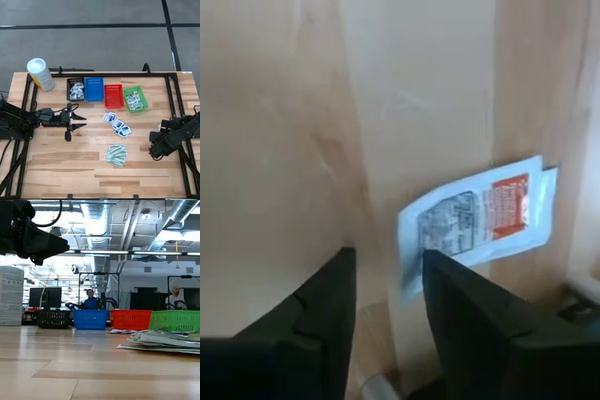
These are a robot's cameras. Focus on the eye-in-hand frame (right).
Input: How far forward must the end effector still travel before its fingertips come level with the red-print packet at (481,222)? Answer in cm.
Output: 2.2 centimetres
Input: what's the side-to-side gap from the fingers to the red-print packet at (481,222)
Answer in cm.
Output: right 3.4 centimetres
